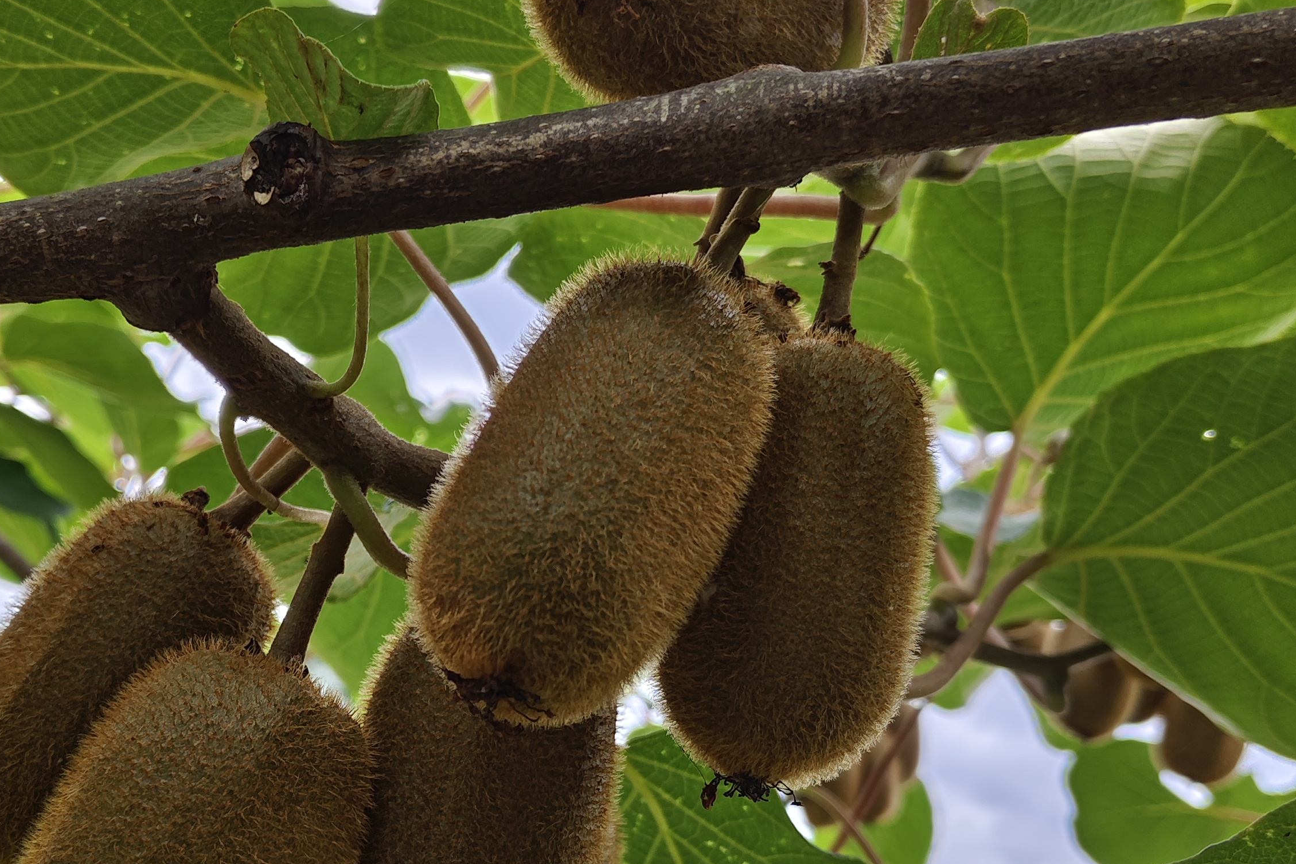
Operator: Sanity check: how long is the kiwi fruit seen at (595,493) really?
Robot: About 6.3 centimetres.
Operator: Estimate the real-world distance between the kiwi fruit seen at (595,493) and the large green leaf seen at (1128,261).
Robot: About 23.5 centimetres.
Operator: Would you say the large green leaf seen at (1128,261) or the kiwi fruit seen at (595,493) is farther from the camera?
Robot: The large green leaf.
